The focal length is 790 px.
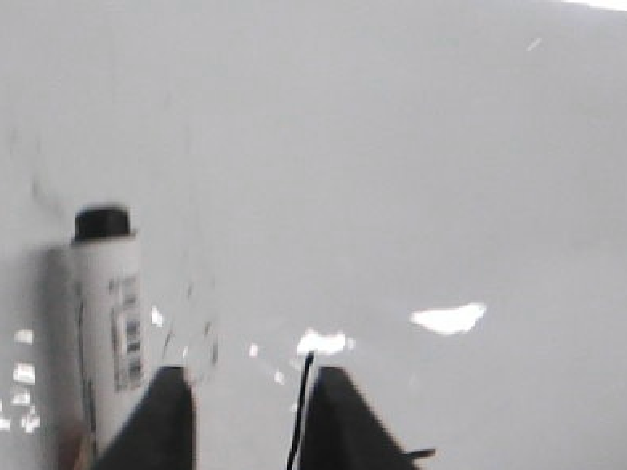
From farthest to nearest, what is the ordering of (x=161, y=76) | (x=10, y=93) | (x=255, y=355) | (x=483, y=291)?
(x=483, y=291)
(x=255, y=355)
(x=161, y=76)
(x=10, y=93)

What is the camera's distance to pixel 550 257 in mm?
303

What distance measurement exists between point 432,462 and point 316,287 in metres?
0.076

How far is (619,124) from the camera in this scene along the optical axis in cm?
32.4

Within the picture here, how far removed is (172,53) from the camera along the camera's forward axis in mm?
211

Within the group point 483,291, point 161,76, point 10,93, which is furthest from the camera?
point 483,291

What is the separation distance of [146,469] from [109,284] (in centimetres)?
11.3

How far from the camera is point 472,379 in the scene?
28.2 centimetres

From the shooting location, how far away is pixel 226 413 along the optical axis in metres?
0.228

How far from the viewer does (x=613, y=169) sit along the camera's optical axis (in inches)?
12.72

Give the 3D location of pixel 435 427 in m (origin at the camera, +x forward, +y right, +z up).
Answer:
(0.273, 0.040, -0.064)

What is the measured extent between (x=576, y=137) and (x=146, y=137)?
0.578 ft

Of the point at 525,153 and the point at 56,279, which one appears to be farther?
the point at 525,153

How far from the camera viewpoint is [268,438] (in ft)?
0.773

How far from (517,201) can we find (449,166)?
35 mm

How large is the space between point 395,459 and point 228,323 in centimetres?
14.1

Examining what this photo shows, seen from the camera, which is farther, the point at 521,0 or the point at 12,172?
the point at 521,0

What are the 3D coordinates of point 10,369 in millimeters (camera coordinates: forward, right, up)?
(192, -75, -33)

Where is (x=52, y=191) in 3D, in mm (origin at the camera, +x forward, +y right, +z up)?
(195, -66, 11)

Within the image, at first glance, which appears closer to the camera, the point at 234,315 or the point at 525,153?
the point at 234,315

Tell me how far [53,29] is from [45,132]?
0.026m

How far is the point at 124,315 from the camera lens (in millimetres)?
196

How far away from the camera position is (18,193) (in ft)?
0.625
